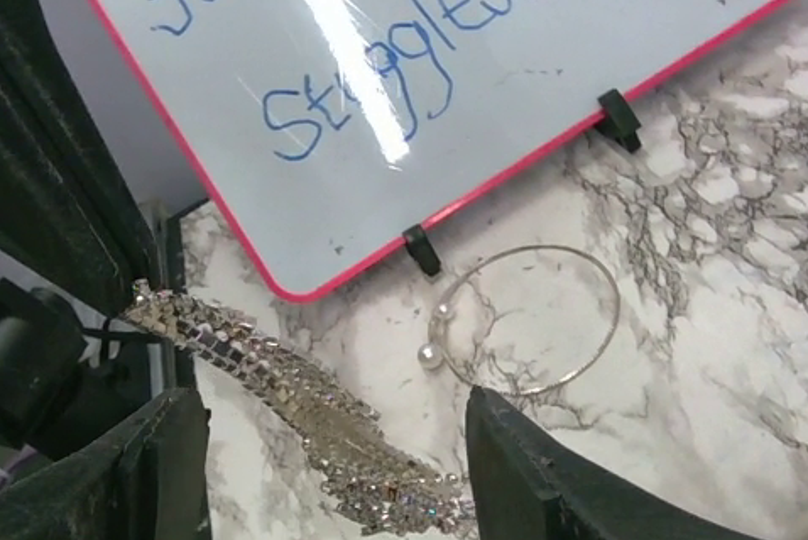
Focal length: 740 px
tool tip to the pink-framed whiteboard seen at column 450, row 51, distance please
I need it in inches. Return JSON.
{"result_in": 14.9}
